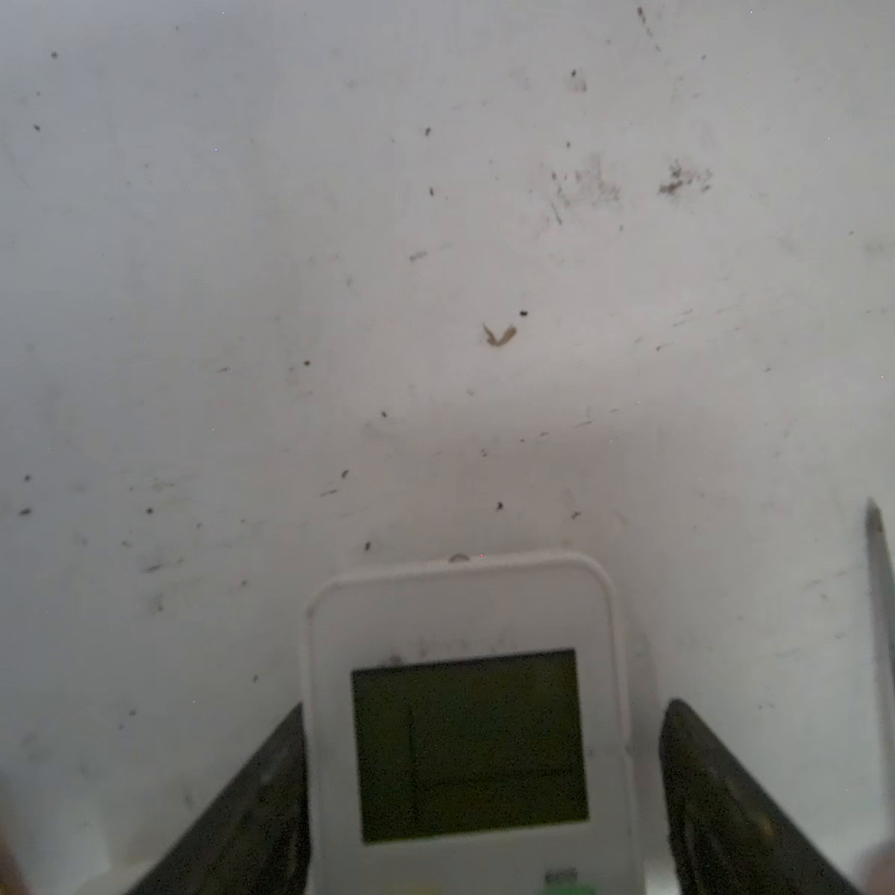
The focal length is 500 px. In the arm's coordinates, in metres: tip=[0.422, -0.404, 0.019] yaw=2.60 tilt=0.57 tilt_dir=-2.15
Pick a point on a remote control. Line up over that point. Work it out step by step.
Remote control: at (463, 738)
Where the gripper would land: (482, 727)
Error right in the picture: about -0.004 m
Error up in the picture: about 0.002 m
Picture right, in the arm's axes = (cos(yaw), sin(yaw)) = (cos(2.60), sin(2.60)) = (-0.857, 0.516)
Picture up, in the arm's axes = (-sin(yaw), cos(yaw)) = (-0.516, -0.857)
Move = error right * picture right + error up * picture up = -0.004 * (-0.857, 0.516) + 0.002 * (-0.516, -0.857) = (0.002, -0.004) m
Goal = tip + move = (0.422, -0.404) + (0.002, -0.004) = (0.424, -0.408) m
Distance to move = sqrt(0.002^2 + (-0.004)^2) = 0.004 m
Lined up before the move (within 0.02 m)? 0.004 < 0.02, so yes
